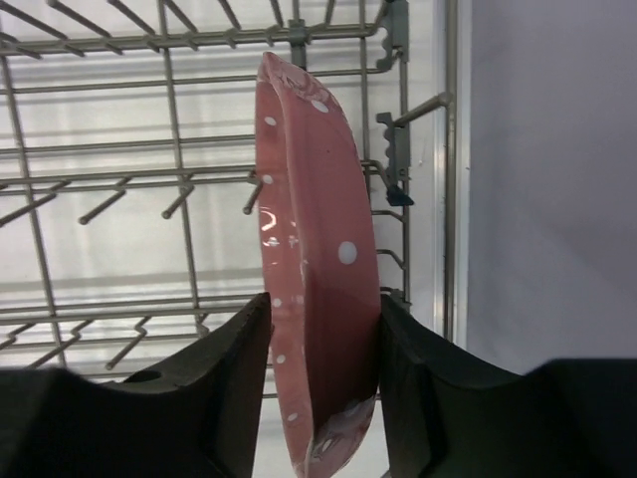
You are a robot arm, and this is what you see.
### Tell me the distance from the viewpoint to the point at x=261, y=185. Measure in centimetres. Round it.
Roughly 25cm from the viewpoint.

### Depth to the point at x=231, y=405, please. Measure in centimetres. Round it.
Maybe 8cm.

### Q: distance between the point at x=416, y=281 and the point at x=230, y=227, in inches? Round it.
Straight line: 6in.

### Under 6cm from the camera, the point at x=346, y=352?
No

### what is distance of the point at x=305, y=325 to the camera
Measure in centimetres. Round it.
Maybe 11cm.

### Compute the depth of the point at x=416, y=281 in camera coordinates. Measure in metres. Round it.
I'd estimate 0.32m.

